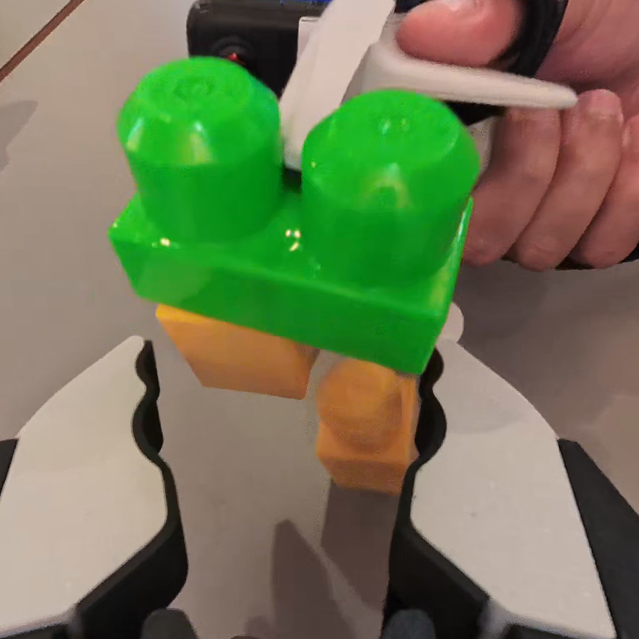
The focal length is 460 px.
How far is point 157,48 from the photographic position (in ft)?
1.42

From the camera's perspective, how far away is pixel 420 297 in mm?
79

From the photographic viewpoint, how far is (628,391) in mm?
197

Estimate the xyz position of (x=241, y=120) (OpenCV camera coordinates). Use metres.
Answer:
(-0.012, -0.029, 0.073)

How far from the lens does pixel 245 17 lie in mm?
200

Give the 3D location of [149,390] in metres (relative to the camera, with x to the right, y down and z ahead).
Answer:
(-0.037, 0.016, 0.097)

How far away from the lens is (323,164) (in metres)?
0.07

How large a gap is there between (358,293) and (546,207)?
0.349ft

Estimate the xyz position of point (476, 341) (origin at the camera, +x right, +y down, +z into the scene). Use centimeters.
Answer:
(7.2, 1.2, 22.2)

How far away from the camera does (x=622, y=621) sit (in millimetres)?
57

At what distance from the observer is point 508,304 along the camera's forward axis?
9.04 inches

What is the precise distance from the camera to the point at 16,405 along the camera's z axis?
0.25 meters

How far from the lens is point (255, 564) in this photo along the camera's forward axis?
18.3cm
